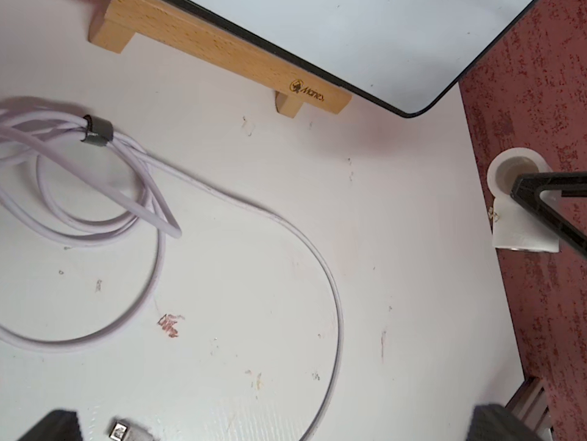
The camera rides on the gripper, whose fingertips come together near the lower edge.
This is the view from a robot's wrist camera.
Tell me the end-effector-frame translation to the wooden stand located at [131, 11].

8 cm to the left, 7 cm up and 17 cm forward

